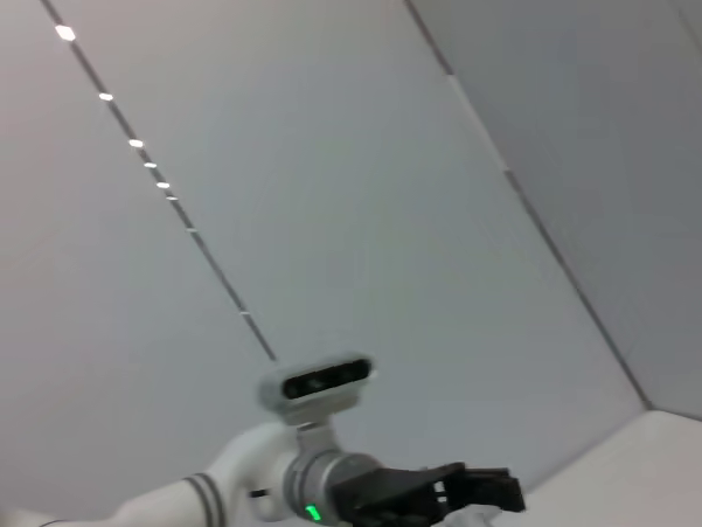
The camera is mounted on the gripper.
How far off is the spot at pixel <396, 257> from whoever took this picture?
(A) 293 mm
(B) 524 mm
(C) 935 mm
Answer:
C
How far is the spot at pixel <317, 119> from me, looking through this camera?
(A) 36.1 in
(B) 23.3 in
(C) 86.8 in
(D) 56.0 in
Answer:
A
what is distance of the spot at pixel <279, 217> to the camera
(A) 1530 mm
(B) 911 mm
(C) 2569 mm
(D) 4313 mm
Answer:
B
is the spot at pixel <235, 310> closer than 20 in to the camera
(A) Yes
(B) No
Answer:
B
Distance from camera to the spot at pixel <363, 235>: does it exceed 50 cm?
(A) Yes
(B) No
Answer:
A
